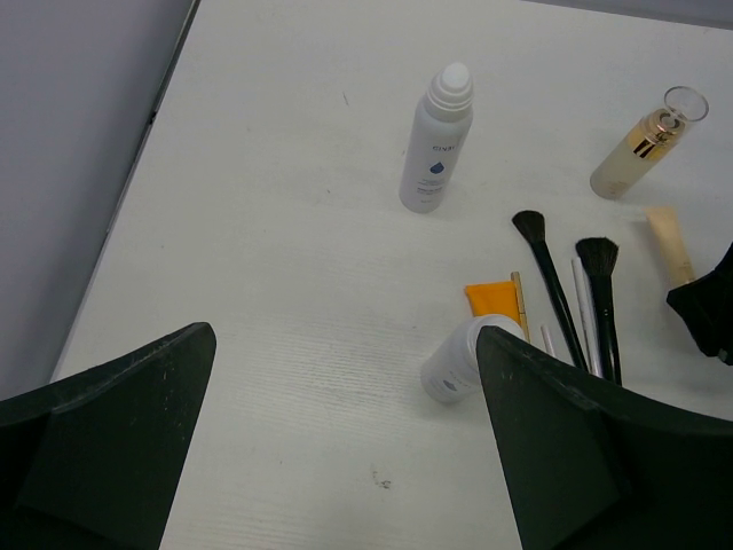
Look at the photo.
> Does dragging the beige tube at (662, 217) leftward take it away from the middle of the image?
No.
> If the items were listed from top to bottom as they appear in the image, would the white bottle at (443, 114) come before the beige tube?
Yes.
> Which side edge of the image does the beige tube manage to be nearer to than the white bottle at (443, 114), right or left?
Right.
